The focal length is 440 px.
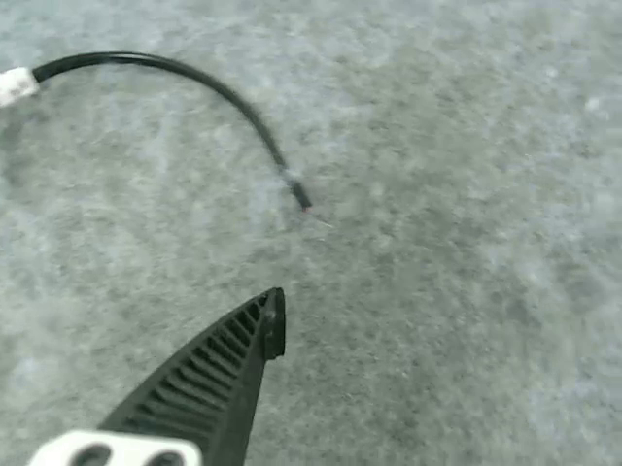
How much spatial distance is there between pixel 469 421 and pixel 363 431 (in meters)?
0.036

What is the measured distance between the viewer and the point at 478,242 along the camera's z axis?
0.532 feet

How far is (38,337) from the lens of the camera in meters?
0.141

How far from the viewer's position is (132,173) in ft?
0.513

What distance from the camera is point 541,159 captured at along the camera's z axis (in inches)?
6.79

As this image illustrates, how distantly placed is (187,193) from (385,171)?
73 millimetres

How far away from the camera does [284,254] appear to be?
0.154 m

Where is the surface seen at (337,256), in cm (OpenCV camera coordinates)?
(0.6, 0.8, 15.6)

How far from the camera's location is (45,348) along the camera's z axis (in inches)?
5.53

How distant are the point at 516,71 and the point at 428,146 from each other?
0.172 feet

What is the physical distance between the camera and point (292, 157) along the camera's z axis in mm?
163

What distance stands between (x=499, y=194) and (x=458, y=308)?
1.85 inches

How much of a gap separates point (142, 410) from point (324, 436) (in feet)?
0.247

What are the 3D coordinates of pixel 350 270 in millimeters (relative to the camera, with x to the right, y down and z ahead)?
(11, 13, 155)

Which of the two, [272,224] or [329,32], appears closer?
[272,224]

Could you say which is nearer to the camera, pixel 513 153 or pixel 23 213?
pixel 23 213

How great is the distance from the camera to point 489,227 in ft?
0.537

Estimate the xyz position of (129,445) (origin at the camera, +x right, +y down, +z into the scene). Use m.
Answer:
(-0.031, 0.034, 0.071)

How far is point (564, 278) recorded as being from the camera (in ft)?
0.532

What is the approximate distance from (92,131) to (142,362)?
0.084 m

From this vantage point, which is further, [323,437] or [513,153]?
[513,153]
